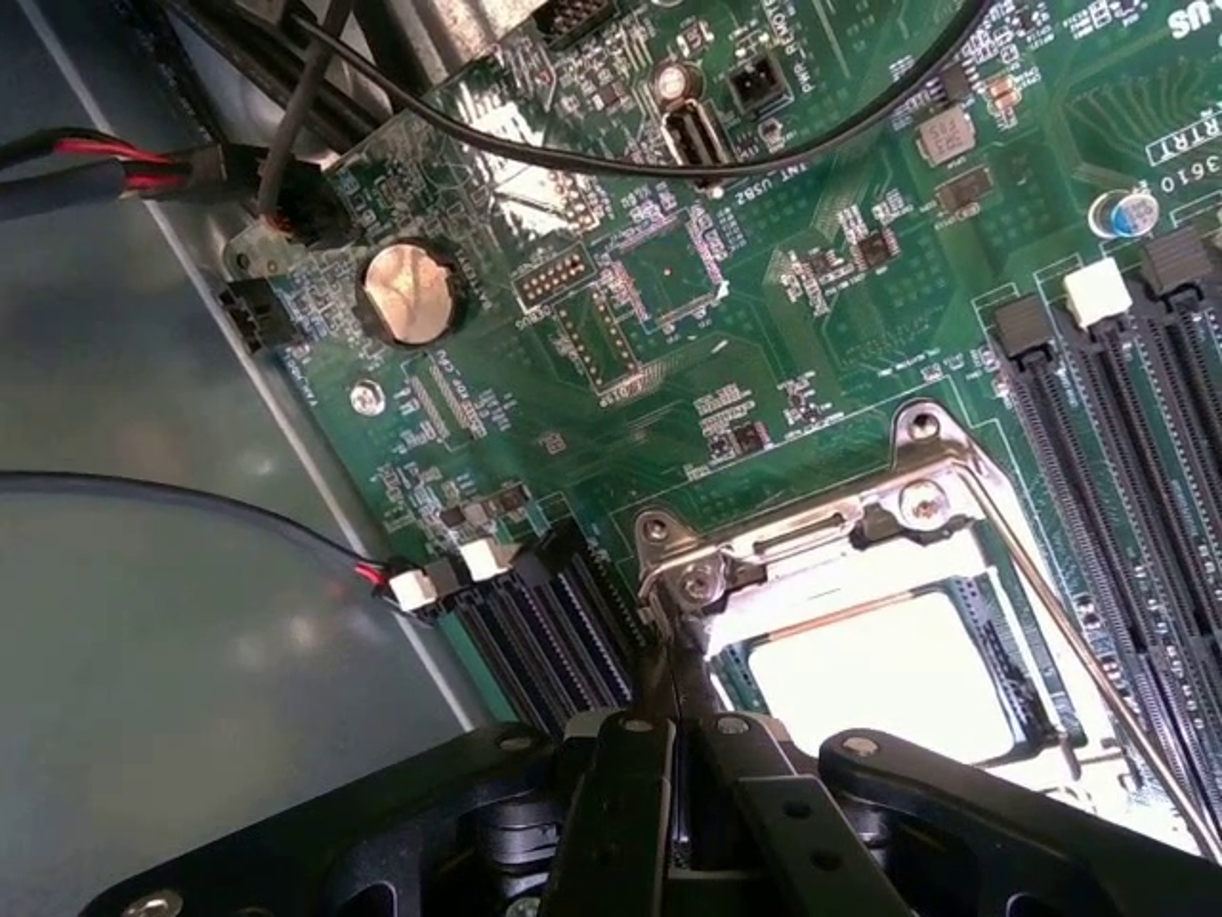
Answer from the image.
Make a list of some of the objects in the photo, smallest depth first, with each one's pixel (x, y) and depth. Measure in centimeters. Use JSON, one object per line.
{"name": "black cable", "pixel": [105, 180], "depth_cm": 11.6}
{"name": "black cable", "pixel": [279, 157], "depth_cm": 12.5}
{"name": "black cable", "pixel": [117, 486], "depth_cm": 12.9}
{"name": "green motherboard", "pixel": [711, 356], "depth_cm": 14.5}
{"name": "black cable", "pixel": [338, 121], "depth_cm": 15.8}
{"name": "black cable connector", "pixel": [262, 321], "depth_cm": 16.2}

